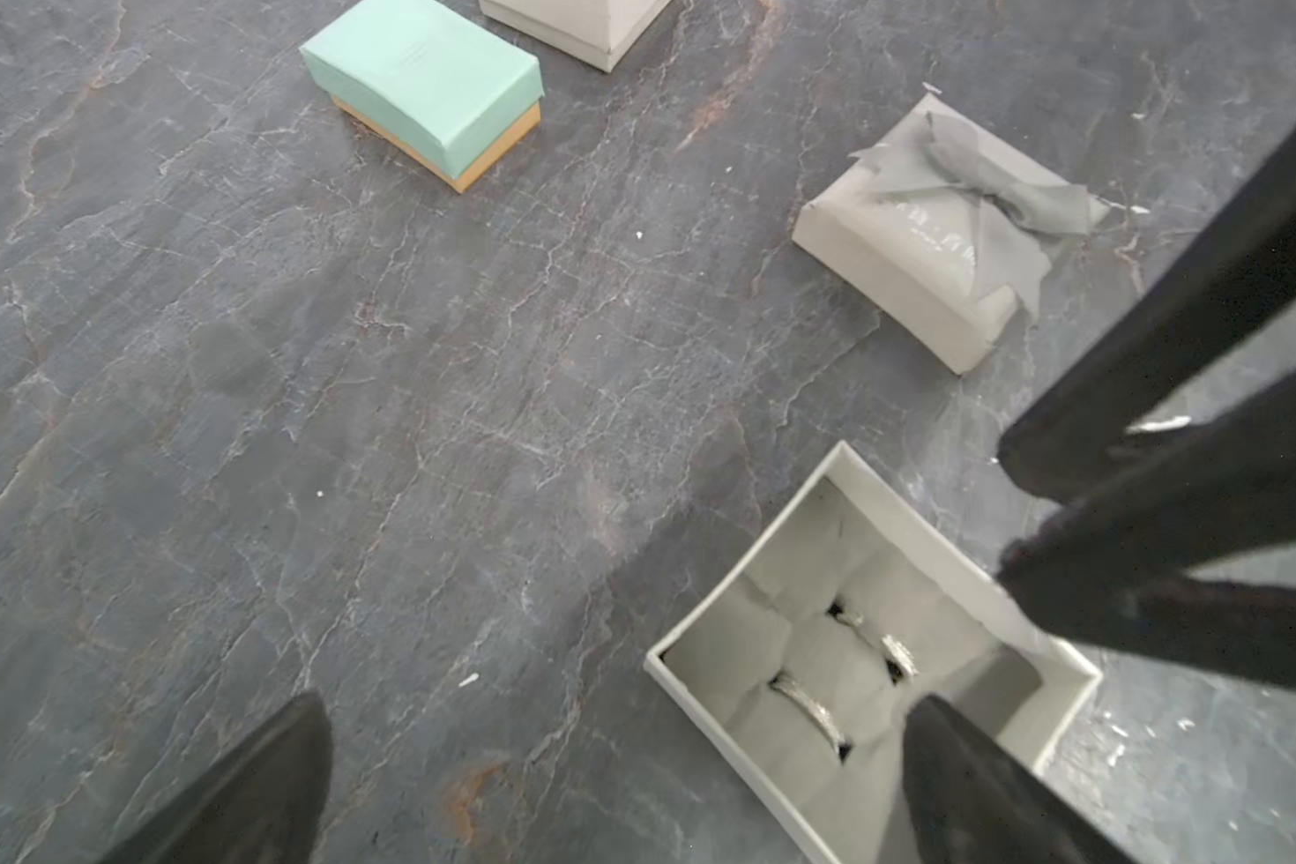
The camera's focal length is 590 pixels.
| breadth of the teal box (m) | 0.051 |
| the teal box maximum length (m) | 0.081 |
